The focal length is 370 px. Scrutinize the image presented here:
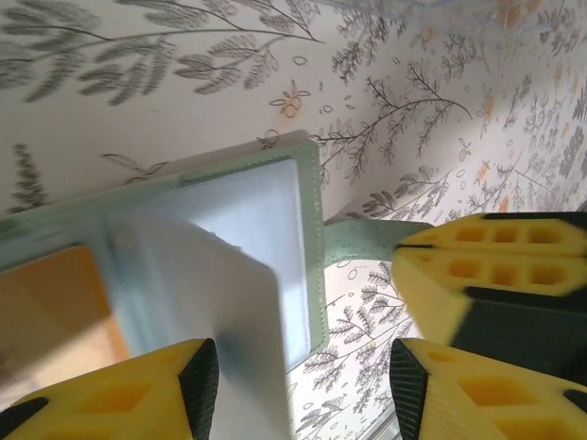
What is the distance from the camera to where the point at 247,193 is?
0.132m

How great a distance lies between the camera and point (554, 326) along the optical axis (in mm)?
102

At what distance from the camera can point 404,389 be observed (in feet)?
0.276

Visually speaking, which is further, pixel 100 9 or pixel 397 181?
pixel 397 181

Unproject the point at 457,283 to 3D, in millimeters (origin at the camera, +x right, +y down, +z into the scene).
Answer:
(54, 21, 120)

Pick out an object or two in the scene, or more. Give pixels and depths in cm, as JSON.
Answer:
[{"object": "orange card", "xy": [43, 315], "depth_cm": 9.4}]

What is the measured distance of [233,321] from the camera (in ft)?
0.309

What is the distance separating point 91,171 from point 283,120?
69mm

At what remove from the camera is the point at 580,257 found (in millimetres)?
114

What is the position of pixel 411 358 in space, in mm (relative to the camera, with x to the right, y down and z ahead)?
(25, 30, 78)

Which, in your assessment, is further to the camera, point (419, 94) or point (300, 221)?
point (419, 94)

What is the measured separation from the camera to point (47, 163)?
0.310 feet

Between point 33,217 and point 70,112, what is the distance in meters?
0.029

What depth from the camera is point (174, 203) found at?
0.116 meters

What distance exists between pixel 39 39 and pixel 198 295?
0.074 metres

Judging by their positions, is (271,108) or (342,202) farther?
(342,202)

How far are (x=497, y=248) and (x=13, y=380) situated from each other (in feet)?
0.495

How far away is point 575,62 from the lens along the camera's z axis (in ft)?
1.132
